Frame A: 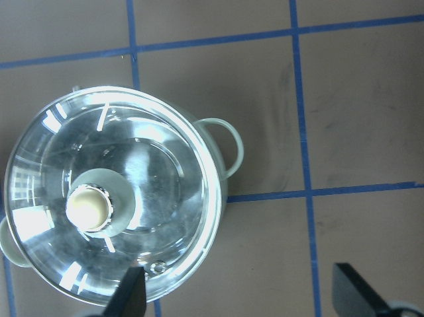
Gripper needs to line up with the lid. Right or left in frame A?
left
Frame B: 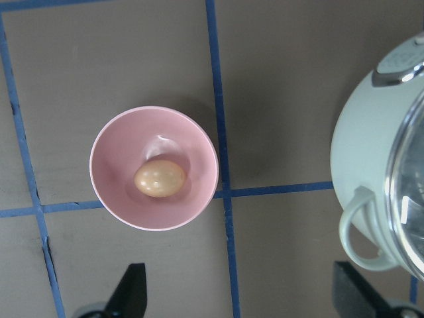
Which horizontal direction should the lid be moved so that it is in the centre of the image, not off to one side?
left
